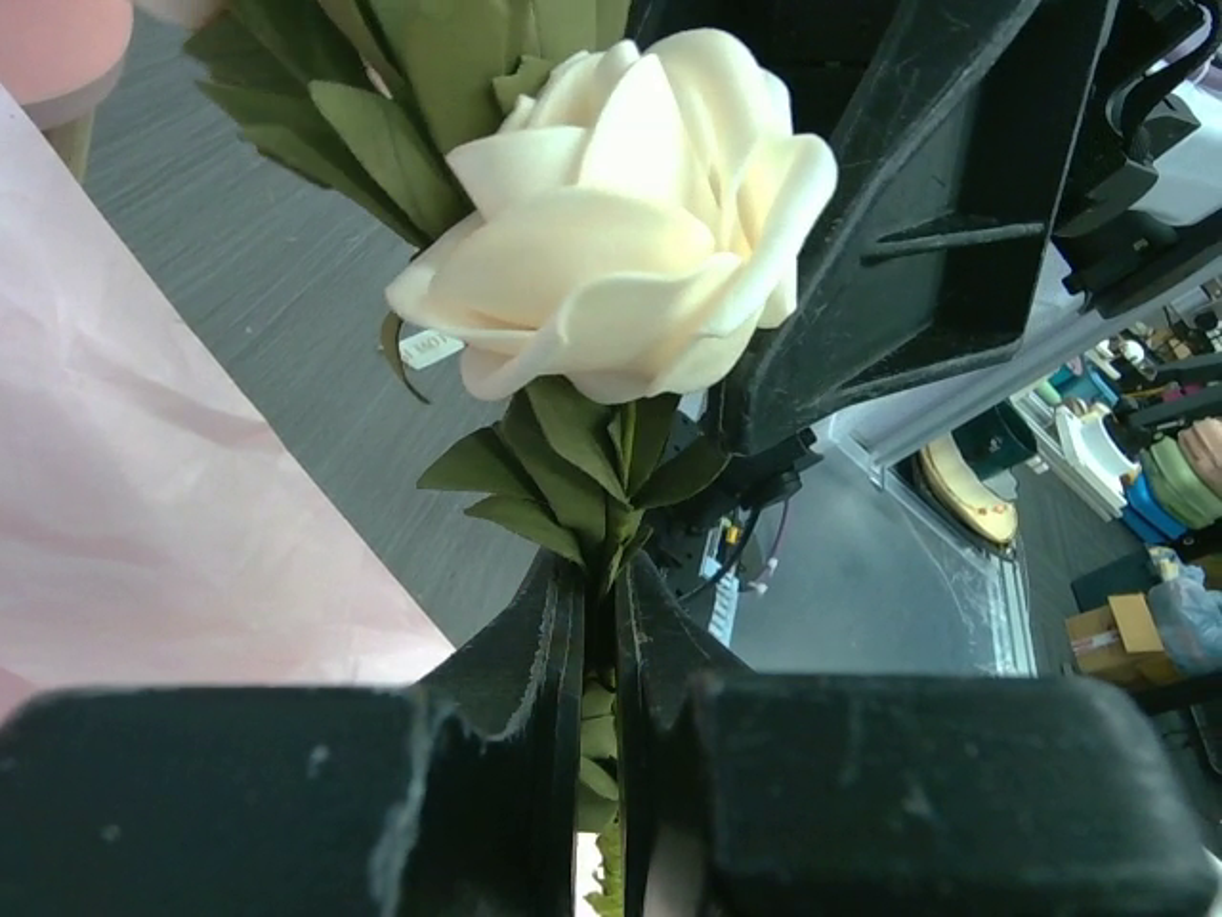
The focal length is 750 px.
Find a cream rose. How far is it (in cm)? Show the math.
Pixel: (652, 195)
Edge pixels: (512, 113), (737, 358)
Size in pixels = sqrt((737 - 512)^2 + (358 - 113)^2) = 333 px
Physical size ≈ 3.8 cm
Distance from the camera = focal length * physical size / size in pixels = 750 * 3.8 / 333 = 8.6 cm
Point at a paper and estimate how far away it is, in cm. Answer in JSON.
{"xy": [176, 553], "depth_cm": 30.5}
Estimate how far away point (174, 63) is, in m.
0.55
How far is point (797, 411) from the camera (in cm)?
11.4
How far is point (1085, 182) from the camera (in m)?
0.24
